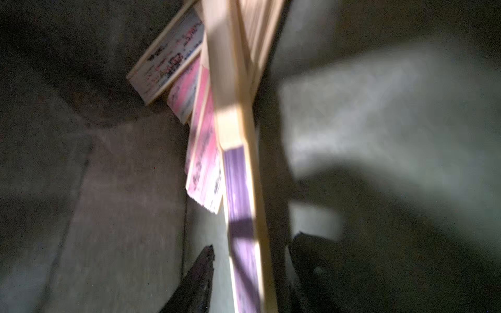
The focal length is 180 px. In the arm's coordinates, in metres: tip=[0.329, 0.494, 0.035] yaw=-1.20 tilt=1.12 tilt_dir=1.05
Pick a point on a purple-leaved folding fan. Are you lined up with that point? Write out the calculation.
Purple-leaved folding fan: at (238, 190)
Spot straight below the gripper: (250, 255)
Error right in the picture: about 0.003 m
Error up in the picture: about 0.031 m
Picture right, in the arm's axes = (cos(yaw), sin(yaw)) = (cos(-1.20), sin(-1.20)) = (0.362, -0.932)
Picture up, in the arm's axes = (-sin(yaw), cos(yaw)) = (0.932, 0.362)
Move = error right * picture right + error up * picture up = 0.003 * (0.362, -0.932) + 0.031 * (0.932, 0.362) = (0.030, 0.008) m
New position = tip + move = (0.329, 0.494) + (0.030, 0.008) = (0.359, 0.502) m
Length of the move = sqrt(0.030^2 + 0.008^2) = 0.031 m
Lined up (within 0.02 m)? 0.031 >= 0.02, so no
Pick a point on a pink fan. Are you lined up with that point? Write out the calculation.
Pink fan: at (203, 163)
Spot straight below the gripper: (250, 255)
Error right in the picture: about -0.054 m
Error up in the picture: about 0.059 m
Picture right, in the arm's axes = (cos(yaw), sin(yaw)) = (cos(-1.20), sin(-1.20)) = (0.362, -0.932)
Picture up, in the arm's axes = (-sin(yaw), cos(yaw)) = (0.932, 0.362)
Move = error right * picture right + error up * picture up = -0.054 * (0.362, -0.932) + 0.059 * (0.932, 0.362) = (0.035, 0.072) m
New position = tip + move = (0.329, 0.494) + (0.035, 0.072) = (0.364, 0.566) m
Length of the move = sqrt(0.035^2 + 0.072^2) = 0.080 m
Lined up (within 0.02 m)? 0.080 >= 0.02, so no
